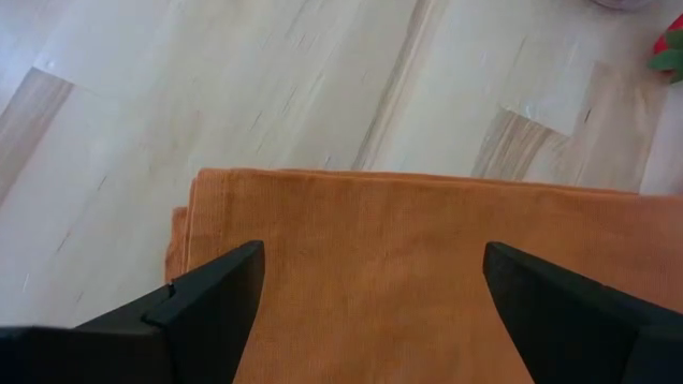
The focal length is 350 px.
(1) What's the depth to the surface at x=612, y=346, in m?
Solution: 0.062 meters
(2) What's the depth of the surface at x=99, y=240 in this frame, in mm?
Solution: 162 millimeters
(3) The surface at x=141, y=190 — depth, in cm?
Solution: 16.6 centimeters
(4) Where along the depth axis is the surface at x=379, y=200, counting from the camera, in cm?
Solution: 16.0 centimeters
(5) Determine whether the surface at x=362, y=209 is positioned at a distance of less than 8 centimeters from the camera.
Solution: No
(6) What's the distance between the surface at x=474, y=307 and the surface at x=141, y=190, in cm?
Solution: 16.7 centimeters
